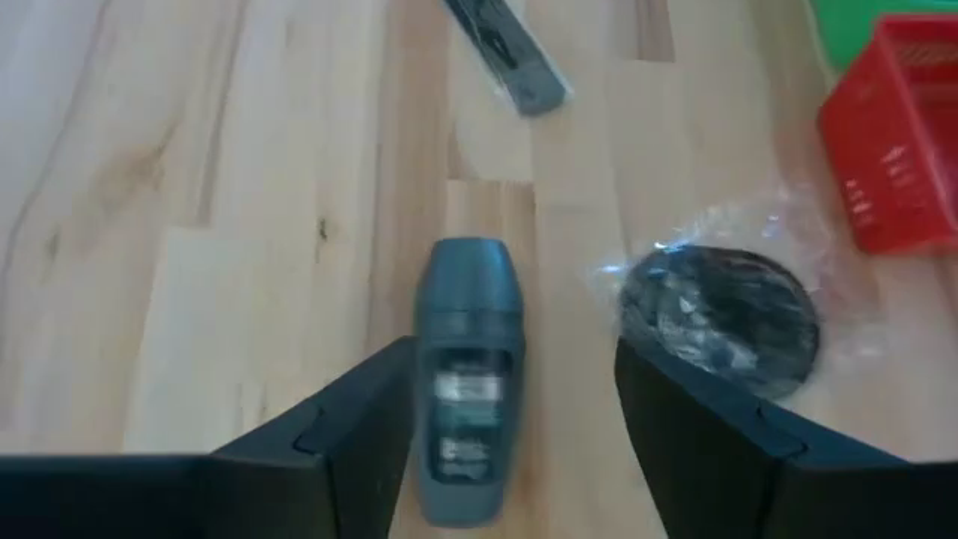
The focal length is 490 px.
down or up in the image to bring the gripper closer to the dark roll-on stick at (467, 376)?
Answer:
down
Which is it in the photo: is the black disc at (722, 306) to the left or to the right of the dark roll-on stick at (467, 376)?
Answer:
right
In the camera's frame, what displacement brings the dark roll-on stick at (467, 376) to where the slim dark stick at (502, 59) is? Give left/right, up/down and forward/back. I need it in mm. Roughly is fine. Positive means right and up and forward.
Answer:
16, 156, 89
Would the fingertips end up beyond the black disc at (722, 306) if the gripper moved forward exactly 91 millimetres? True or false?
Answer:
False
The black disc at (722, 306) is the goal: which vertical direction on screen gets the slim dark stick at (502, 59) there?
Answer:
down
